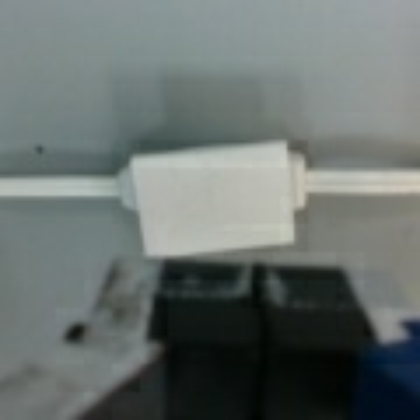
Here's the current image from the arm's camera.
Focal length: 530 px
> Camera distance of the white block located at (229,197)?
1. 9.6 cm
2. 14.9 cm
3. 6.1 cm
2.
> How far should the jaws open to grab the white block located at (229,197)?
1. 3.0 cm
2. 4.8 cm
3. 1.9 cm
1.
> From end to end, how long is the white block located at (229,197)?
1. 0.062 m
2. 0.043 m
2.
